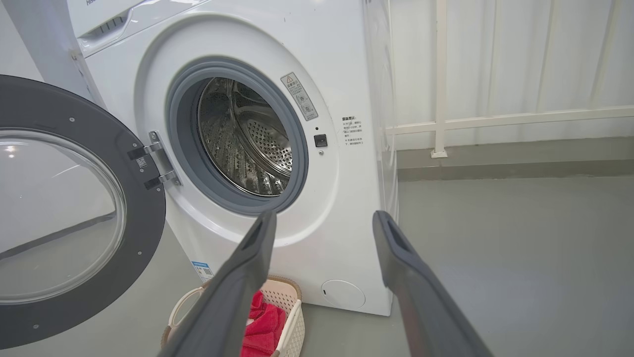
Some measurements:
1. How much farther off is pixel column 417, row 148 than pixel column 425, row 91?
approx. 17.2 cm
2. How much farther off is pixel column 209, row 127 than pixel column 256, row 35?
approx. 25.1 cm
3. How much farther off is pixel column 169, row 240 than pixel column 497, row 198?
approx. 19.9 cm
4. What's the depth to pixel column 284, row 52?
approx. 36.8 cm
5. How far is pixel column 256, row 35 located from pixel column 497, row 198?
approx. 95.7 cm
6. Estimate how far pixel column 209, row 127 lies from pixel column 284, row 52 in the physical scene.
approx. 34.5 cm
